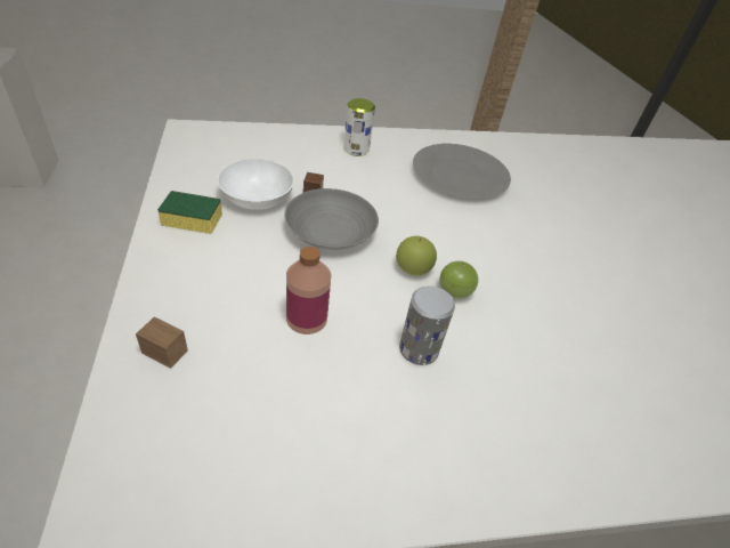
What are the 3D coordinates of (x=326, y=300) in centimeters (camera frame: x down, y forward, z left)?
(4.2, 79.4, 6.1)

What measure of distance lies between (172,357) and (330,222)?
1.409 feet

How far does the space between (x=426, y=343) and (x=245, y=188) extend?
55.7cm

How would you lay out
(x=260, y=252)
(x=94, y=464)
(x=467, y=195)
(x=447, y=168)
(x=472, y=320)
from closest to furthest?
(x=94, y=464)
(x=472, y=320)
(x=260, y=252)
(x=467, y=195)
(x=447, y=168)

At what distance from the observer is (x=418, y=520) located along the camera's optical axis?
2.075ft

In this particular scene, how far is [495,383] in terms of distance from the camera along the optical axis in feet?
2.613

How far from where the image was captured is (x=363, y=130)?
1187 mm

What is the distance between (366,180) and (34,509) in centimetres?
124.4

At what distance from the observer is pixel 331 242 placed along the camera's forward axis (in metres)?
0.989

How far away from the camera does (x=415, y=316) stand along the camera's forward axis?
0.736 metres

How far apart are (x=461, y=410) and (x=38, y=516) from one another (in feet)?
4.106

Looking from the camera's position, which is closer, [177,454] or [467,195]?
[177,454]

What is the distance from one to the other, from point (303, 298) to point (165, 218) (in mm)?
376

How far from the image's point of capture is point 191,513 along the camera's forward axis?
60.9 centimetres

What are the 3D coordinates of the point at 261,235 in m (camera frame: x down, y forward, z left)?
(-0.075, 0.987, 0.203)

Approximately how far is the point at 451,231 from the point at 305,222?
0.308 metres

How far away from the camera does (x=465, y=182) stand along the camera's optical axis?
120.1cm

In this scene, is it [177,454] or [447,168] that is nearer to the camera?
[177,454]

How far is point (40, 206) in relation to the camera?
7.290ft

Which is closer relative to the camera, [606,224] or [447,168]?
[606,224]

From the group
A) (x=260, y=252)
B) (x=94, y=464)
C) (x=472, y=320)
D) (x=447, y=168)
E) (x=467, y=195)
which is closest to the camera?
(x=94, y=464)

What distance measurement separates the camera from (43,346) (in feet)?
5.616

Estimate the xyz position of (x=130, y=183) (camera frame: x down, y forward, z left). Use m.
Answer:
(-0.436, 2.411, 1.127)
